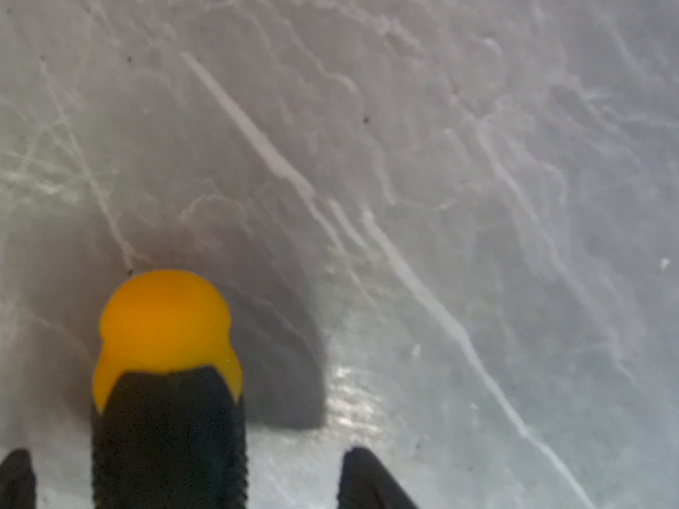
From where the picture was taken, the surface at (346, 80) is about 92 millimeters away.
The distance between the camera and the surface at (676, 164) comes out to 115 millimeters.
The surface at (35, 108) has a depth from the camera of 78 millimeters.
